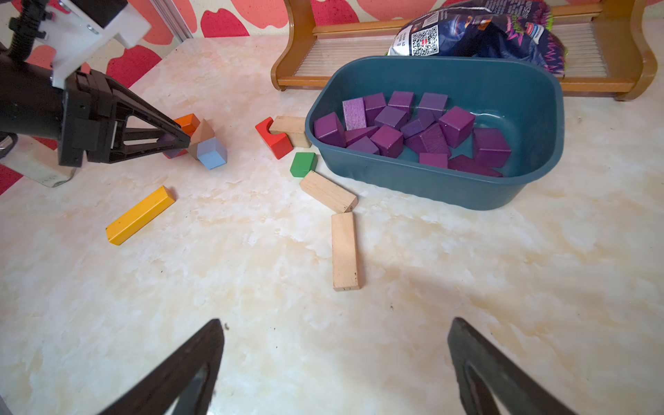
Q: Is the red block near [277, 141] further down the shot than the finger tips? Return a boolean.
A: False.
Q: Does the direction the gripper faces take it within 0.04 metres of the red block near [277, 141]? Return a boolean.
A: False
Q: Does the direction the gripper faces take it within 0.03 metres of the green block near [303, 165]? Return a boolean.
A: False
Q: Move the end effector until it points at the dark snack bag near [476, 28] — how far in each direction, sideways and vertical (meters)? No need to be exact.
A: You'd go 0.17 metres right and 0.13 metres up.
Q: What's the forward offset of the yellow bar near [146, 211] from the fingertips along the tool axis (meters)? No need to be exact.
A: Looks like 0.22 metres.
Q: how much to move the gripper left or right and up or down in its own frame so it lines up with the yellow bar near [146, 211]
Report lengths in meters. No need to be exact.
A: Go 0.27 metres left and 0.07 metres down.
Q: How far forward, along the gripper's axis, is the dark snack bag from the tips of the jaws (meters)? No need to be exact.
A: About 0.27 metres along the axis.
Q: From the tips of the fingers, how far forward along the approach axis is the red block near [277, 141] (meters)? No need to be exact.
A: Close to 0.26 metres.
